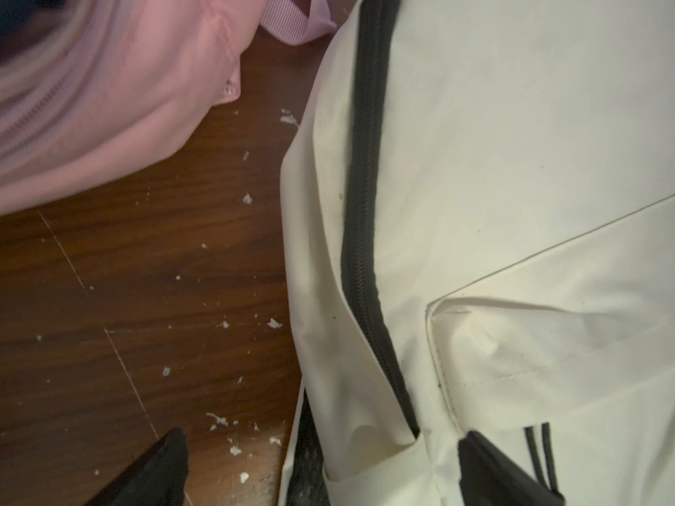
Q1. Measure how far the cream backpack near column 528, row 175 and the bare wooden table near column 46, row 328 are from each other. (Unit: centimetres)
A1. 24.8 centimetres

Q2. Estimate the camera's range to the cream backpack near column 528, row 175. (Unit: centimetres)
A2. 15.6 centimetres

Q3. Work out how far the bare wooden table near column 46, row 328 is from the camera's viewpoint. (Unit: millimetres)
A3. 122 millimetres

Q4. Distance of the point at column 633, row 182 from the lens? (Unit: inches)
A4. 6.8 inches

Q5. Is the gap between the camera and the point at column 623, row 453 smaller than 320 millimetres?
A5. Yes

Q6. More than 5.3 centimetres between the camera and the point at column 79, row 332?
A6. Yes

